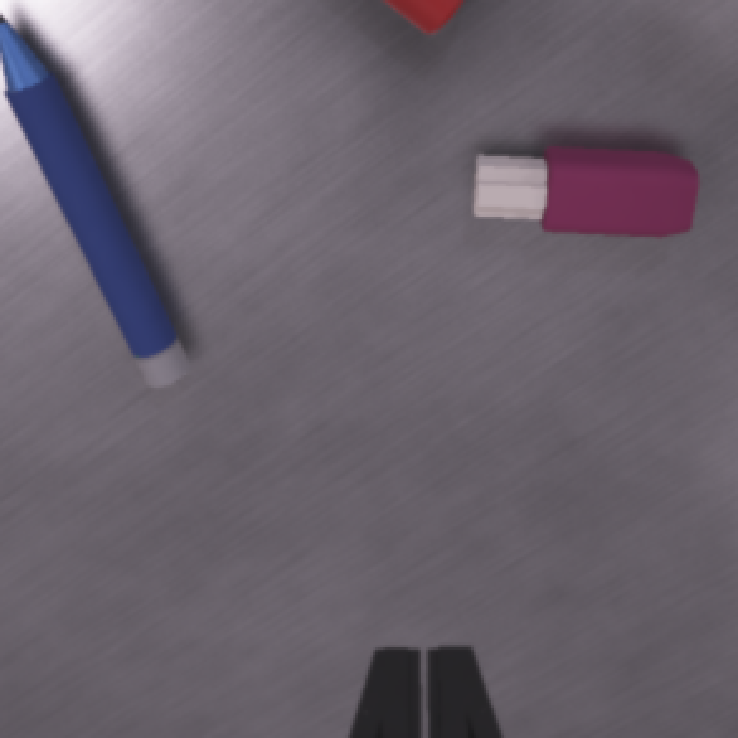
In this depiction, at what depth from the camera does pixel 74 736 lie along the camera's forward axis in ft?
1.117

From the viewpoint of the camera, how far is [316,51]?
231 mm

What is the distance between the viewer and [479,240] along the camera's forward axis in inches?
9.96

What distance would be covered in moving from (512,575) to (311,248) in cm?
11.0

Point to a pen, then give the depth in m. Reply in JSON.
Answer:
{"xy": [89, 207], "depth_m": 0.241}

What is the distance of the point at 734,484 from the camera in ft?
0.942

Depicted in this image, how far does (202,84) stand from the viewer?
0.236m

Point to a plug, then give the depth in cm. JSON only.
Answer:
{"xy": [590, 190], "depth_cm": 23.0}

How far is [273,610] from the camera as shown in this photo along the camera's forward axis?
313mm

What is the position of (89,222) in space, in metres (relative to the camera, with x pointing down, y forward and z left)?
(-0.032, 0.242, 0.060)

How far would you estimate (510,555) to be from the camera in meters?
0.301

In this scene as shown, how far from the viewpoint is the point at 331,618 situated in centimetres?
31.4

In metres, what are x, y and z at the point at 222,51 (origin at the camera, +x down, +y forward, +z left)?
(-0.067, 0.232, 0.031)
